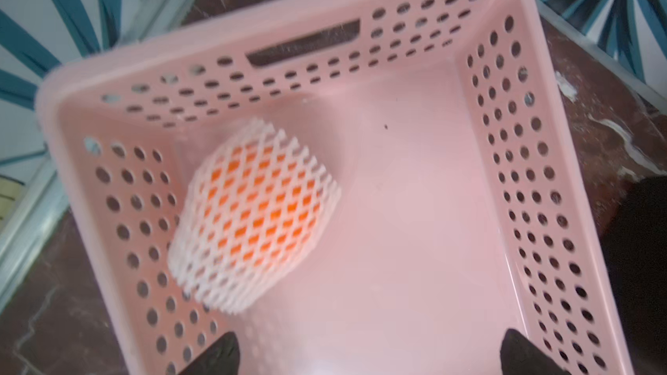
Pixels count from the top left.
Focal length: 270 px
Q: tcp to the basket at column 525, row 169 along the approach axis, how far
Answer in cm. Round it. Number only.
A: 10
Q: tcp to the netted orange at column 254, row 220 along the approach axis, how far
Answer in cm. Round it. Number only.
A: 6
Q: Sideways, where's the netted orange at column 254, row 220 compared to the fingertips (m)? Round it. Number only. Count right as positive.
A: -0.06
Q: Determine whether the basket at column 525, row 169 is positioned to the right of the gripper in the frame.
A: Yep
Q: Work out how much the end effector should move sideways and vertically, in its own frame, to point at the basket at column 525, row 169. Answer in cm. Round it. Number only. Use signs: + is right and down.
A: 10, -2
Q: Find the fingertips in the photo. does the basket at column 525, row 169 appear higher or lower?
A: Higher
